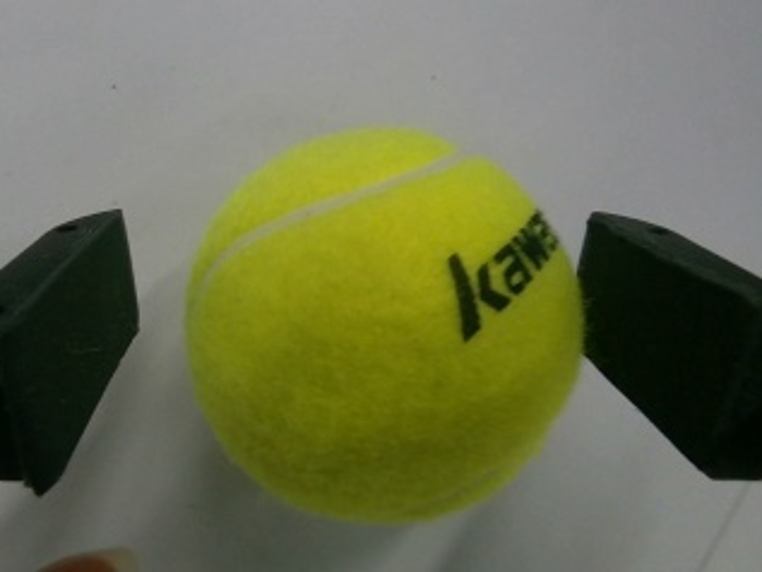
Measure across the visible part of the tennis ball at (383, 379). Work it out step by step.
Real size: about 5.6 cm
Edge pixels: (383, 130), (383, 520)
Apparent size = 520 - 130 = 390 px
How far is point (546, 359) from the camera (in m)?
0.068
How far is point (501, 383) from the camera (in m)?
0.064
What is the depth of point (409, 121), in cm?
14.3
